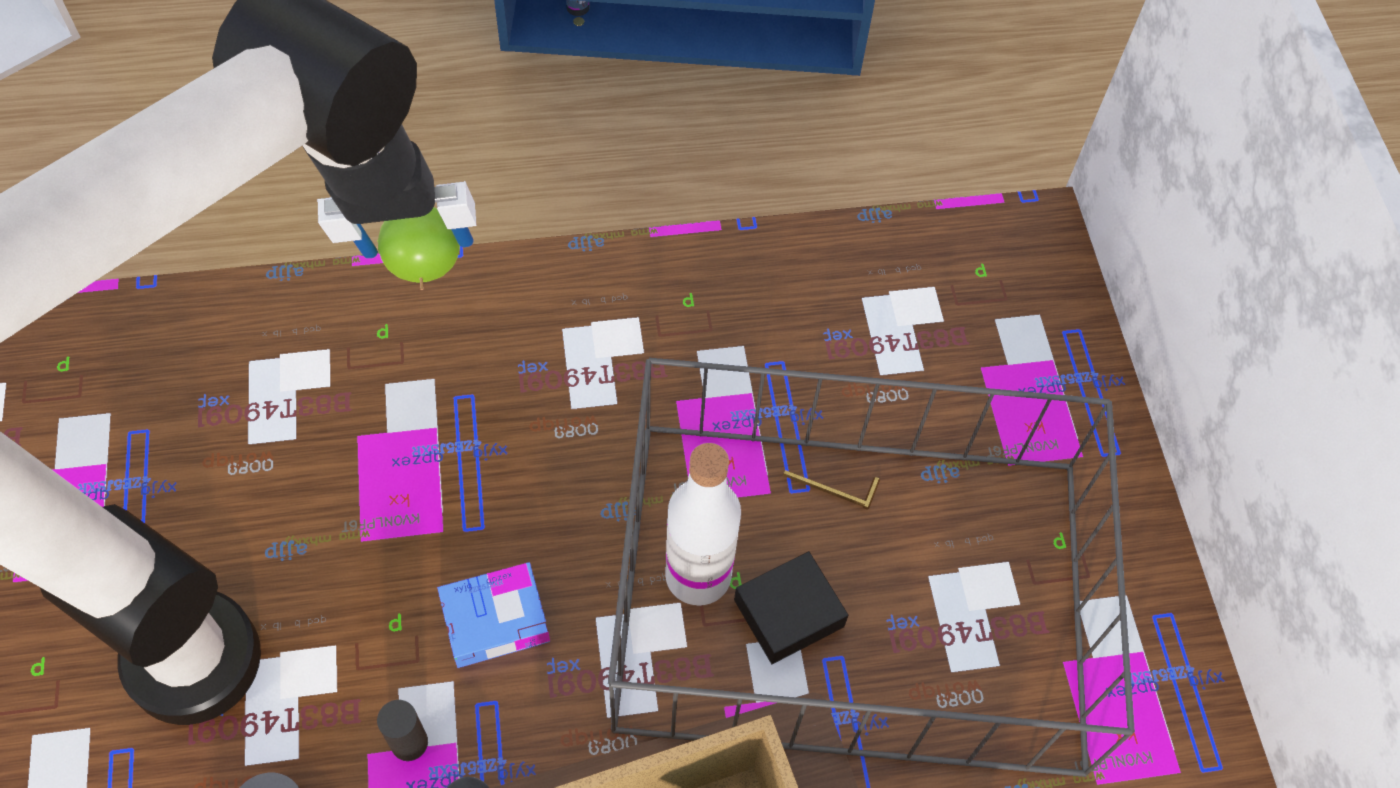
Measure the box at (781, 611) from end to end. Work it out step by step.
Actual size: about 8.1 cm
Edges: (750, 628), (830, 586)
Size in pixels = sqrt((830 - 750)^2 + (628 - 586)^2) = 90 px
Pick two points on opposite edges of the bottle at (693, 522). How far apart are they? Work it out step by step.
Actual size: about 5.7 cm
Edges: (668, 521), (738, 526)
Size in pixels = sqrt((738 - 668)^2 + (526 - 521)^2) = 70 px
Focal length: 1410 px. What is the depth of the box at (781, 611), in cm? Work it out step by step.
Depth = focal length * actual size / size in pixels = 1410 * 8.1 / 90 = 126.9 cm
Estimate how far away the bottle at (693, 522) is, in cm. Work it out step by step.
Depth = focal length * actual size / size in pixels = 1410 * 5.7 / 70 = 114.8 cm
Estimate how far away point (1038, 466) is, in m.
1.34
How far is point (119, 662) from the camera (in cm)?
118.4
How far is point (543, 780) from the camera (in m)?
1.18
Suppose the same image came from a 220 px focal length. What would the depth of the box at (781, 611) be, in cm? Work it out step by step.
Depth = focal length * actual size / size in pixels = 220 * 8.1 / 90 = 19.8 cm
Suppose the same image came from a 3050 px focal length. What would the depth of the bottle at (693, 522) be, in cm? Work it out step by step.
Depth = focal length * actual size / size in pixels = 3050 * 5.7 / 70 = 248.4 cm
